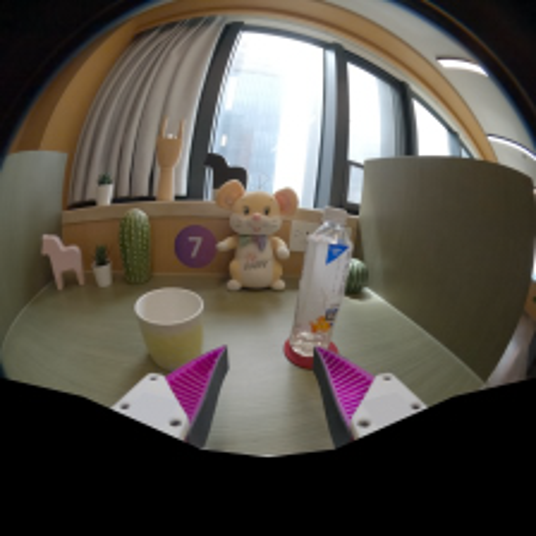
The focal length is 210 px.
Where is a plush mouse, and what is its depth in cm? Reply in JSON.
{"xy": [254, 216], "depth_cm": 44.0}
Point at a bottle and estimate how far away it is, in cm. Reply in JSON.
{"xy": [329, 252], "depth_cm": 23.9}
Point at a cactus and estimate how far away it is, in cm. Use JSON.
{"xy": [135, 230], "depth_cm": 41.0}
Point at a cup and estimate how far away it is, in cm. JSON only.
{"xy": [168, 345], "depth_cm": 21.3}
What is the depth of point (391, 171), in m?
0.451
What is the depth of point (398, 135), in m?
1.141
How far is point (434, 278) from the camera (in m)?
0.348
